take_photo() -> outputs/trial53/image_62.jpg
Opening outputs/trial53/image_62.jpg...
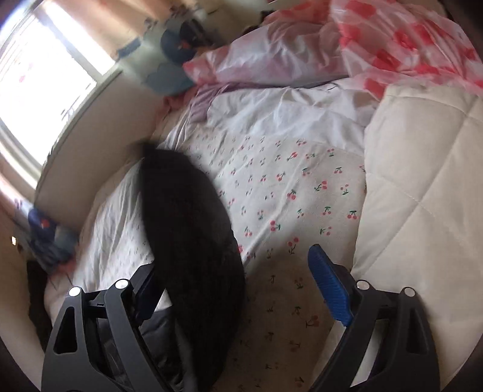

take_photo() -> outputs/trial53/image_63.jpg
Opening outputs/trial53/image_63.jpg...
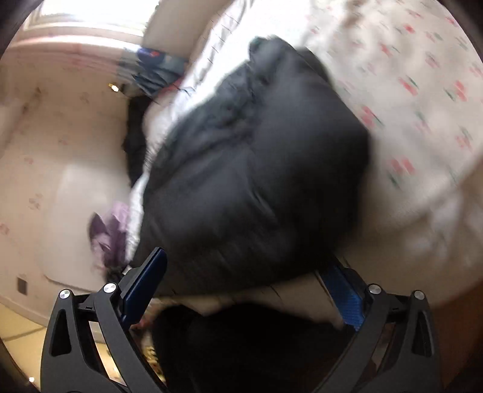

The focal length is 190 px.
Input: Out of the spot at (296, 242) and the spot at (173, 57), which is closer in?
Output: the spot at (296, 242)
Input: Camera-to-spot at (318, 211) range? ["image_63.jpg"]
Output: 107 mm
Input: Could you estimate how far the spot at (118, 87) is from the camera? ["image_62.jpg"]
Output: 638 mm
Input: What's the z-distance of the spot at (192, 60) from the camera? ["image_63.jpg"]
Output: 885 mm
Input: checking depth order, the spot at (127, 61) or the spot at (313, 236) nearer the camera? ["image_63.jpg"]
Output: the spot at (313, 236)
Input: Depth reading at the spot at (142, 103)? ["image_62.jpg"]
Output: 731 mm
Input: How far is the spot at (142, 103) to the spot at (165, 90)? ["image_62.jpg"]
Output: 147 mm
